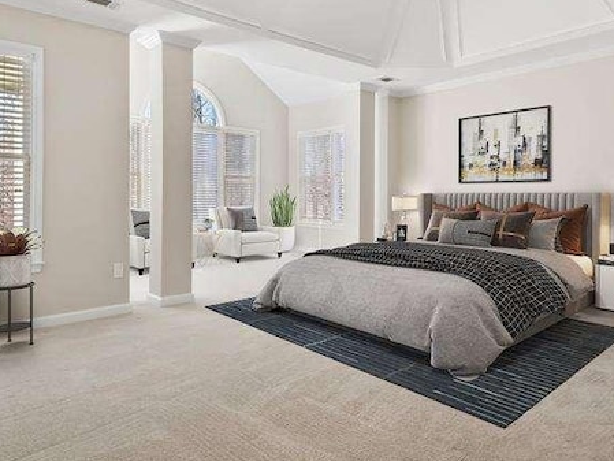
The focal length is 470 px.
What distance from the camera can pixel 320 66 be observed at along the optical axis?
18.1 feet

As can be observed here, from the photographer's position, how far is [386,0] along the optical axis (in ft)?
15.4

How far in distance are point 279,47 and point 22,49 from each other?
2268 millimetres

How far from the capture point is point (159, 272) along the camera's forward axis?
184 inches

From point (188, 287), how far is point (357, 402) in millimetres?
2747

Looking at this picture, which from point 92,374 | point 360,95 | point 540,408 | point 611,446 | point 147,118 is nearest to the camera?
point 611,446

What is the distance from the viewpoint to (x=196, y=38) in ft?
14.9

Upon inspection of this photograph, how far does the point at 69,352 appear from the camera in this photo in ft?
11.2

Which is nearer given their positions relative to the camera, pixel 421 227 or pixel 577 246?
pixel 577 246

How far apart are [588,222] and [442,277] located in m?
2.44

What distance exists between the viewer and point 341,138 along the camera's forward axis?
807cm

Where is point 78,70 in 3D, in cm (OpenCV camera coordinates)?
(-194, -137, 408)

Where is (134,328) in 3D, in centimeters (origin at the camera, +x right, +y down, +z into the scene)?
(-140, 80, 397)

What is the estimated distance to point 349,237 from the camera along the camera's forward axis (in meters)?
7.91

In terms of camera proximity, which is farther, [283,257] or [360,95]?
[283,257]

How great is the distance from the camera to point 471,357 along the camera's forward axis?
285 centimetres

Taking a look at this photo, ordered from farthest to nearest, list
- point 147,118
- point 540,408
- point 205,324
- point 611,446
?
1. point 147,118
2. point 205,324
3. point 540,408
4. point 611,446

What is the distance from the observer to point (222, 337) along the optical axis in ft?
12.2

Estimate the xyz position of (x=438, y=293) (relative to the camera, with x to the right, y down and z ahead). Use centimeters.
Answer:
(87, 41, 311)

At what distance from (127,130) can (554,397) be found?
156 inches

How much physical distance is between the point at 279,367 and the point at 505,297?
159 cm

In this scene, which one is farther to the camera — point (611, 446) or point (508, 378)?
point (508, 378)

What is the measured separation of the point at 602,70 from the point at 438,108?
2.01 meters
